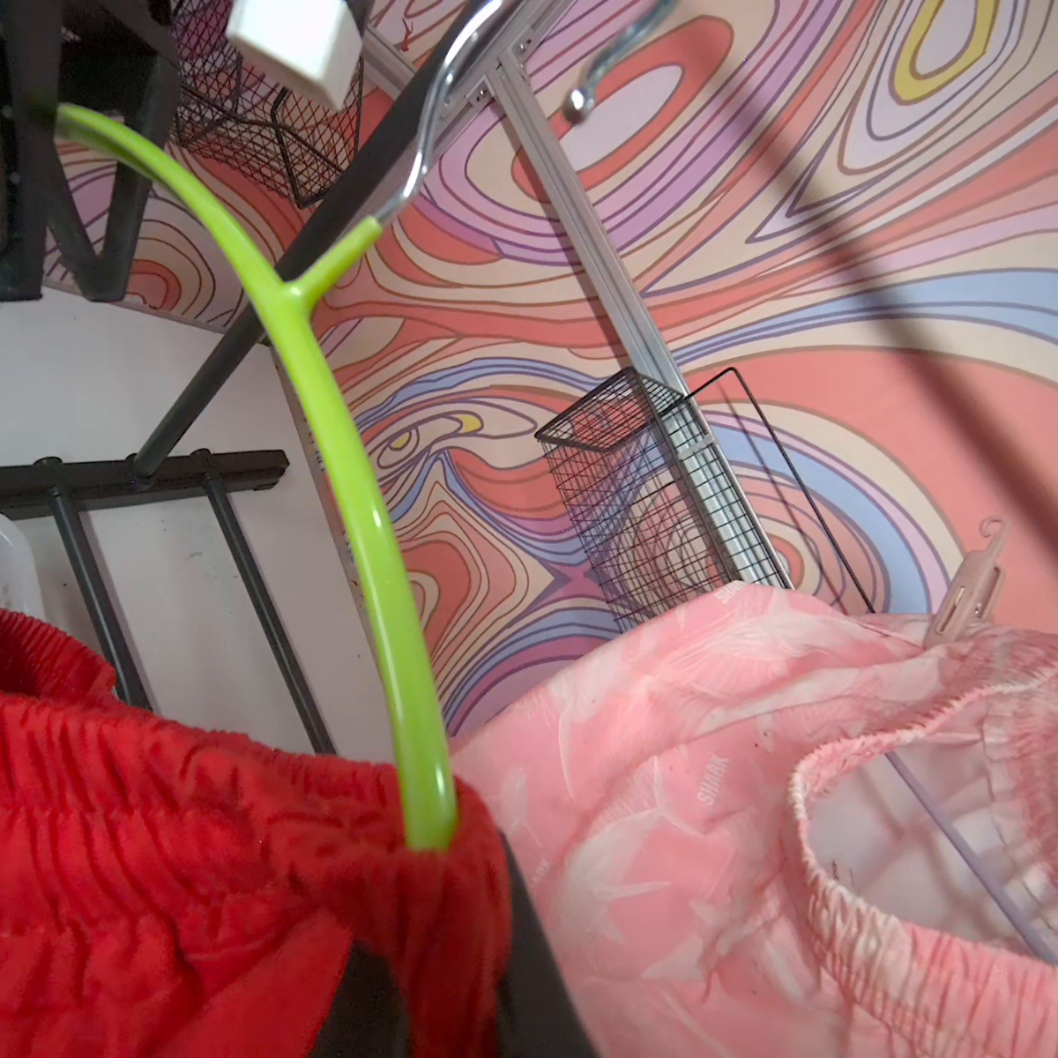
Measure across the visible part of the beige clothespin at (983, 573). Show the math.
Real span: about 7.0 cm
Edges: (949, 641), (1008, 525)
Apparent span = sqrt((1008 - 949)^2 + (641 - 525)^2) = 130 px
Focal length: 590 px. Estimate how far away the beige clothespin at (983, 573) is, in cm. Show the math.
Distance = focal length * real span / apparent span = 590 * 7.0 / 130 = 31.8 cm
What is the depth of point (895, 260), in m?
0.489
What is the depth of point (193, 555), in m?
0.635
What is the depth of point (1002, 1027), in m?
0.176
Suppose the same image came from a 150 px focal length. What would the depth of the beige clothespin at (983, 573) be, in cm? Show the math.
Distance = focal length * real span / apparent span = 150 * 7.0 / 130 = 8.1 cm
